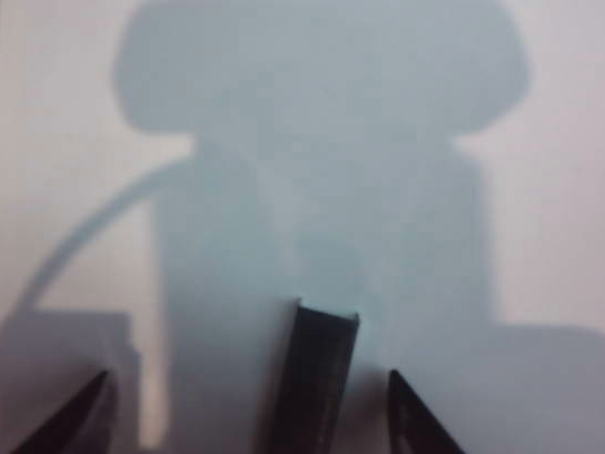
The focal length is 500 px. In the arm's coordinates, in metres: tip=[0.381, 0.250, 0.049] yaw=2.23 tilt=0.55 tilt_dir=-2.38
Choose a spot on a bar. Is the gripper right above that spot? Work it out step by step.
Bar: at (313, 378)
Where the gripper would land: (260, 360)
Error right in the picture ≈ 0.012 m
Error up in the picture ≈ -0.001 m
Picture right, in the arm's axes = (cos(yaw), sin(yaw)) = (cos(2.23), sin(2.23)) = (-0.612, 0.790)
Picture up, in the arm's axes = (-sin(yaw), cos(yaw)) = (-0.790, -0.612)
Move = error right × picture right + error up × picture up = 0.012 × (-0.612, 0.790) + (-0.001) × (-0.790, -0.612) = (-0.007, 0.010) m
New position = tip + move = (0.381, 0.250) + (-0.007, 0.010) = (0.374, 0.260) m
Length of the move = √((-0.007)² + 0.010²) = 0.012 m
Lined up (within 0.02 m)? 0.012 < 0.02, so yes
